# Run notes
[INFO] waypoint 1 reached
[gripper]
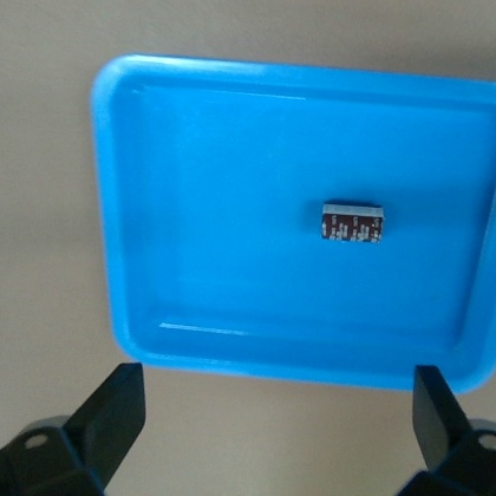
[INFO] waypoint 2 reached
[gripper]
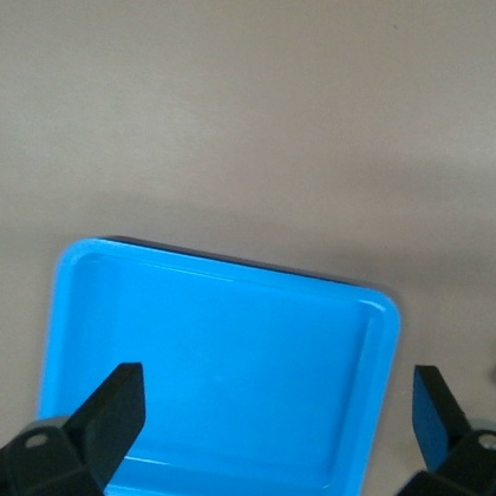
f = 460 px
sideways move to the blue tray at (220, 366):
0.08 m to the left
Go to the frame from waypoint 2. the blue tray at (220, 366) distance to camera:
0.47 m
